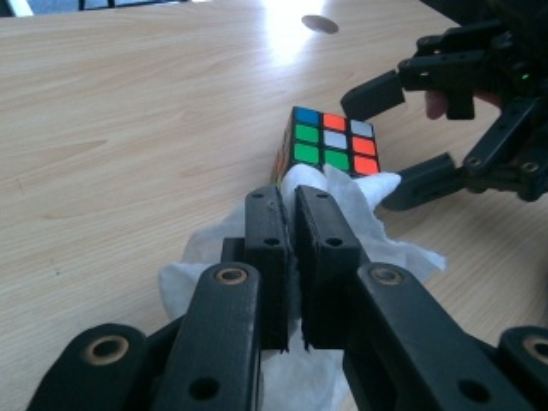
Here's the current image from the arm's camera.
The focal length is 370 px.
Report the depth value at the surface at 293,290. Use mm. The surface at 293,290 appears at a camera distance of 90 mm.
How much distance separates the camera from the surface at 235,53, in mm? The camera sees the surface at 235,53 at a depth of 385 mm.
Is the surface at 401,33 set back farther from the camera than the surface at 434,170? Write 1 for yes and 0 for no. 1
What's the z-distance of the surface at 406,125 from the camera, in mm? The surface at 406,125 is at a depth of 368 mm.
